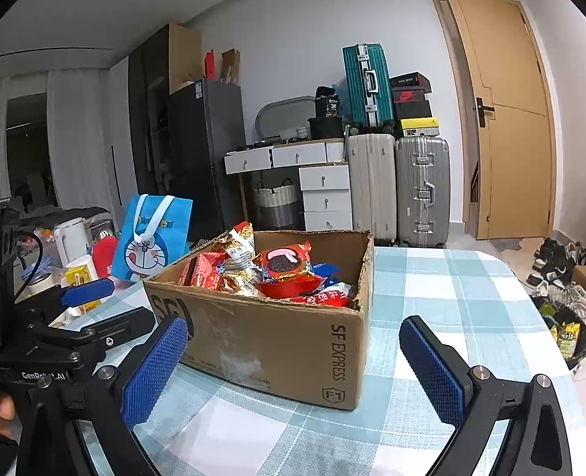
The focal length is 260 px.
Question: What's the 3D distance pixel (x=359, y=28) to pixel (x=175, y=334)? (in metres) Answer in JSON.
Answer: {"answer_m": 2.52}

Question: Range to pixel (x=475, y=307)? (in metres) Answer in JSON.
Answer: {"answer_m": 0.27}

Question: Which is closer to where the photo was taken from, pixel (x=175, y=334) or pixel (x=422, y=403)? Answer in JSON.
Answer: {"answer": "pixel (x=175, y=334)"}

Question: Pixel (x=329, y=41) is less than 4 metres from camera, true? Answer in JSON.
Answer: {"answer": true}

